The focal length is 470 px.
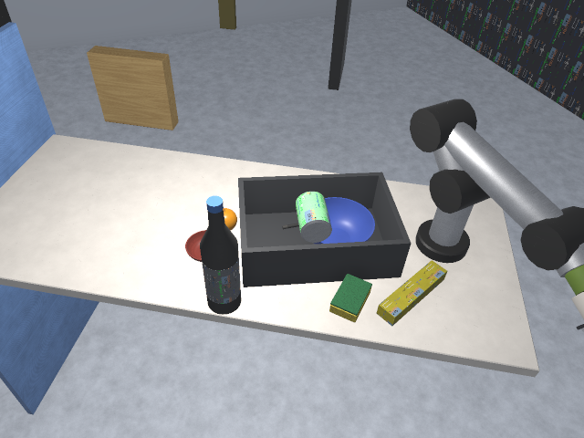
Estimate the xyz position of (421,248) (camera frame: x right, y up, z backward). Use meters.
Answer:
(0.328, -0.075, -1.198)

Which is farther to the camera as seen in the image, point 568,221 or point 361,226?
point 361,226

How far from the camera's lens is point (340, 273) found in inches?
43.55

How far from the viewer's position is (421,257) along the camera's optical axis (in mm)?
1193

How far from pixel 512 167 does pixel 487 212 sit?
0.359 meters

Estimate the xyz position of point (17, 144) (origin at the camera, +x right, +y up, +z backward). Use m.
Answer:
(-0.796, 0.216, -1.370)

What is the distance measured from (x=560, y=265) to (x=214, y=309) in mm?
709

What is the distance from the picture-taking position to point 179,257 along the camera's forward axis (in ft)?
3.812

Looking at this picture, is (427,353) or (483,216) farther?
(483,216)

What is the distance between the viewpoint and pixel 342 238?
4.008 feet

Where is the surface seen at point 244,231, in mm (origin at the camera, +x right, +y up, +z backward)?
(-108, -28, -1068)

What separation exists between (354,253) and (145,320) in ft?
3.937

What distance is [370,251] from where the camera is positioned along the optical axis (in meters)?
1.064

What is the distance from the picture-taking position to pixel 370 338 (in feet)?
3.334

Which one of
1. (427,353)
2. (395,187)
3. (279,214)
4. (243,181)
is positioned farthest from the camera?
(395,187)

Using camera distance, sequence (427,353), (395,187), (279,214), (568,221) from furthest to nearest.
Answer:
(395,187), (279,214), (427,353), (568,221)

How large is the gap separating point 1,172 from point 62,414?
87.6 cm

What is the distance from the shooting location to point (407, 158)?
284.2 centimetres

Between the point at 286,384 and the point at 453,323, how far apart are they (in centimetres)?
89.2

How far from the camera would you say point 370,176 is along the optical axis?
4.056ft

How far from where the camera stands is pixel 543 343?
76.13 inches

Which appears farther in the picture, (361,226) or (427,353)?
(361,226)

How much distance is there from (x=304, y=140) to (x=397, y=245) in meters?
1.966
